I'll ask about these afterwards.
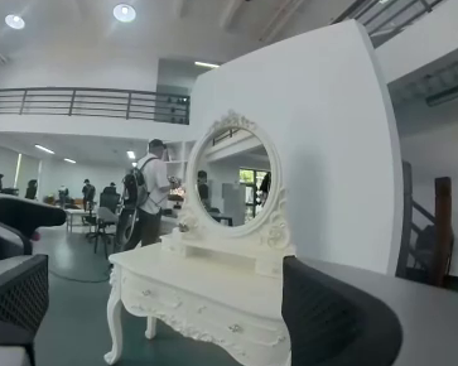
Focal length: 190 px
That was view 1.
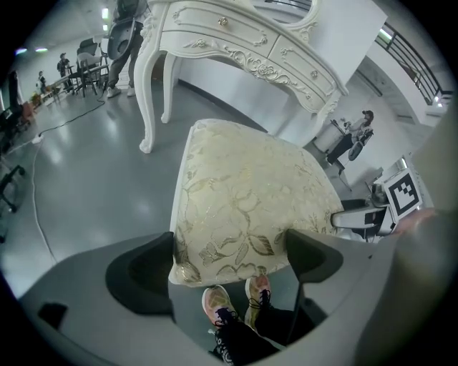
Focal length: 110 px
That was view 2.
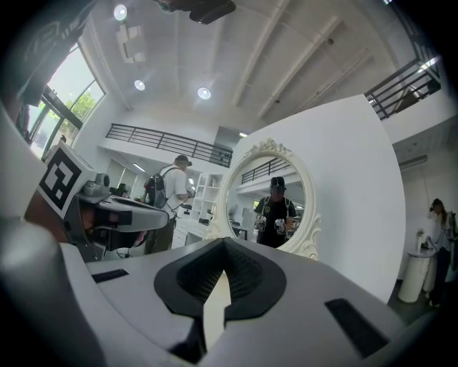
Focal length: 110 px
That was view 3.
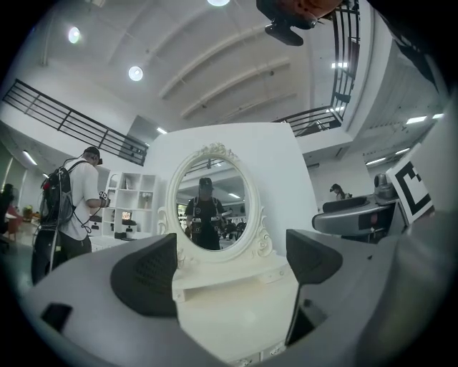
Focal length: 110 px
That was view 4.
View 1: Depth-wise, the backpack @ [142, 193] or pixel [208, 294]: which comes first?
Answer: pixel [208, 294]
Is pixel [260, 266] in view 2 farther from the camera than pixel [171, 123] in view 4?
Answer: no
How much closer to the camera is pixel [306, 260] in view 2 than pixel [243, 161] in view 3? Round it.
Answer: 0.6 m
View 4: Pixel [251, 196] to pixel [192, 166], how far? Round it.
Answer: 0.4 m
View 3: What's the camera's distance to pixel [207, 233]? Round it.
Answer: 0.6 m
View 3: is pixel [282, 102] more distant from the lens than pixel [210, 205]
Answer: yes
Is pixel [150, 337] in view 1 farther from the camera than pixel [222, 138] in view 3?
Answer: no
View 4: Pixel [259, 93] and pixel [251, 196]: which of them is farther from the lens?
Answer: pixel [259, 93]
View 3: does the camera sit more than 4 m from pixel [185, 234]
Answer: no
